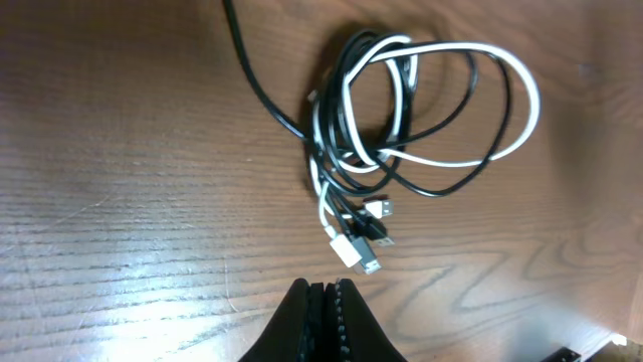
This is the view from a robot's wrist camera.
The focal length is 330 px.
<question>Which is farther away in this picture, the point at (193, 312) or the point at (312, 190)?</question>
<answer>the point at (312, 190)</answer>
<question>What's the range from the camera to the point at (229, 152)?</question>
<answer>178 mm</answer>
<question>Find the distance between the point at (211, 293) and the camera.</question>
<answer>186 mm</answer>
